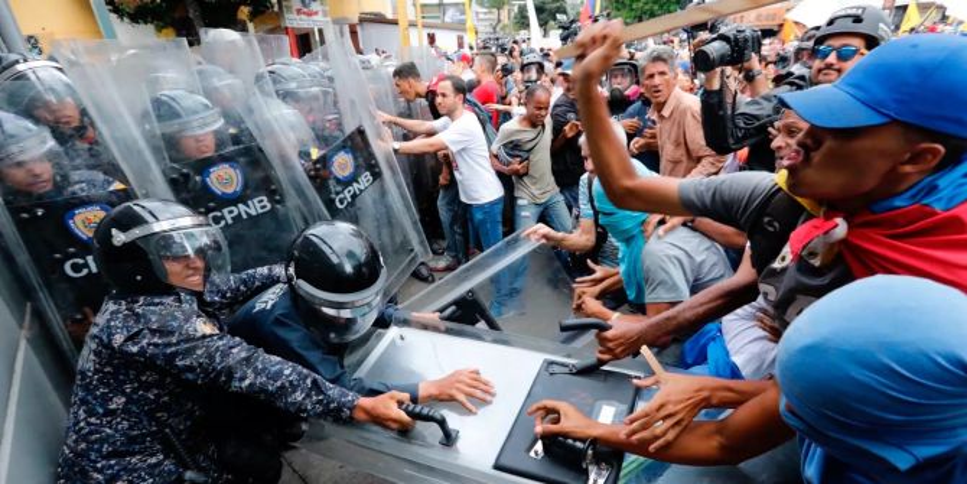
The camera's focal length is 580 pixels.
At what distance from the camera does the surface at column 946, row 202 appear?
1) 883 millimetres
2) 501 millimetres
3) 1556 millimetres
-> 1) 883 millimetres
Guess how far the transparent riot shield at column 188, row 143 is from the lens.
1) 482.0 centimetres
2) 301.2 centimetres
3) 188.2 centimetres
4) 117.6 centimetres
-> 3) 188.2 centimetres
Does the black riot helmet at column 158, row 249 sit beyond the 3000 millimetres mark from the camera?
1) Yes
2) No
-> 2) No
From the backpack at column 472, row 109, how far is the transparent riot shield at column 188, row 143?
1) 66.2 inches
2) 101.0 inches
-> 1) 66.2 inches
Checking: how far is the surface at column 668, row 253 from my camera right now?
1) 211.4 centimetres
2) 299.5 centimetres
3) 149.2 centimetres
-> 3) 149.2 centimetres
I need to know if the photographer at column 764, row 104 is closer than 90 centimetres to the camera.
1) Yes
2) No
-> 2) No
